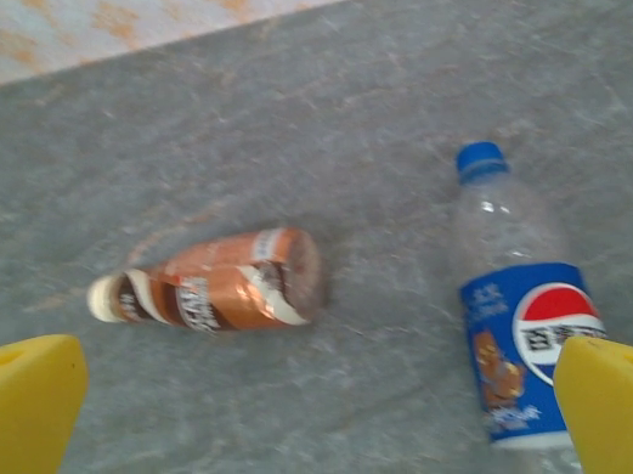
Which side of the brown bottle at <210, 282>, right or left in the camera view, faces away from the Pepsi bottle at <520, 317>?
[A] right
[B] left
B
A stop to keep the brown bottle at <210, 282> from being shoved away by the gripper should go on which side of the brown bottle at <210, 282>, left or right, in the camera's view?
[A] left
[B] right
A
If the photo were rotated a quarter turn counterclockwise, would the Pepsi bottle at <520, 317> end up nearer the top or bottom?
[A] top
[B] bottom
A
